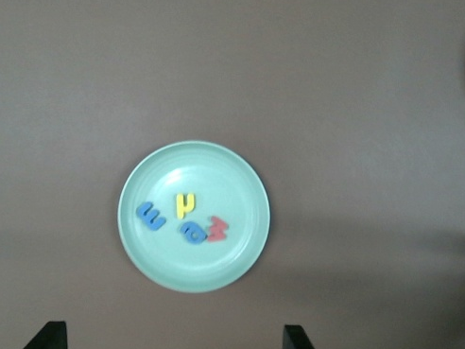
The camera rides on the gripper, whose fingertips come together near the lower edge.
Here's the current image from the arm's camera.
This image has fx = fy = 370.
Depth estimate for the green plate at (194, 163), please. Give it in centimetres. Answer in JSON.
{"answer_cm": 49.7}
Side offset from my fingertips to the green plate at (194, 163) (centimetres)? Answer in JSON. Positive means right.
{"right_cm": 0.4}
how far is the green plate at (194, 163) off the gripper line vertically in the hand cam
Give it in centimetres. Answer in JSON. Count down as positive.
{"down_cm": -8.9}
